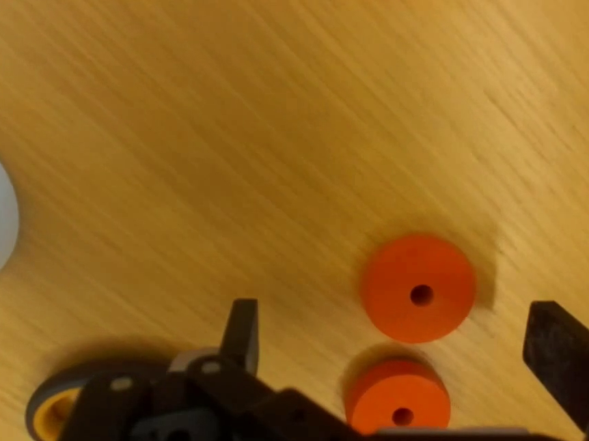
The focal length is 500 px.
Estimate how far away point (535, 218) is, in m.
0.164
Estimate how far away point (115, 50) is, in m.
0.142
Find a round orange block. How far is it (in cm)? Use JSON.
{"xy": [420, 277], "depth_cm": 15.9}
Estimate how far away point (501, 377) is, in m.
0.184
